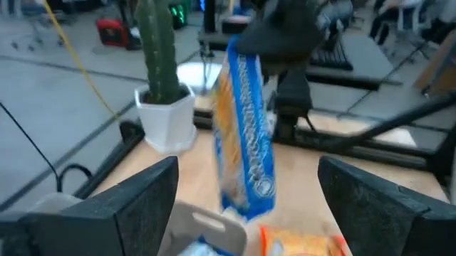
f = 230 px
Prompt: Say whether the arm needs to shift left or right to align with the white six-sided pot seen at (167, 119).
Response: left

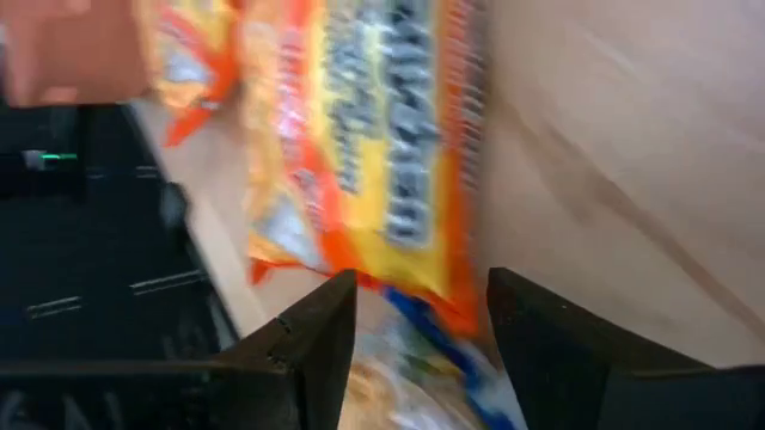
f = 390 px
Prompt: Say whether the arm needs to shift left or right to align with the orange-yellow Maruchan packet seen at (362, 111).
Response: left

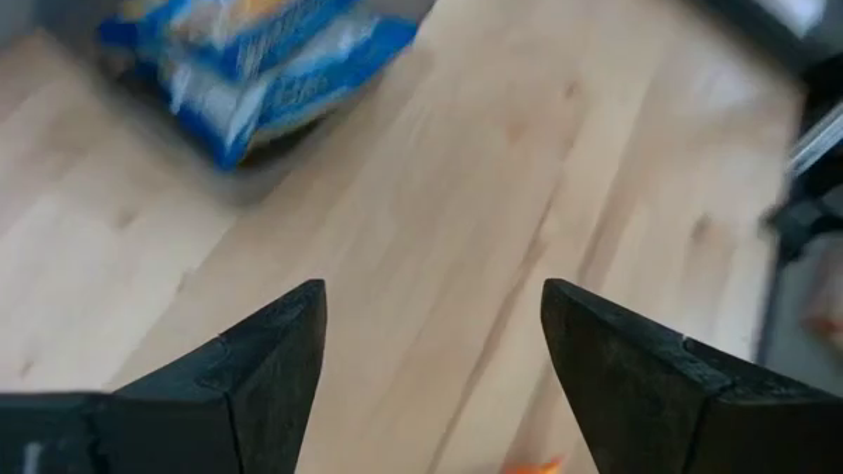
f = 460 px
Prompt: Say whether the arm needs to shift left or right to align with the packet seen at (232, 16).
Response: left

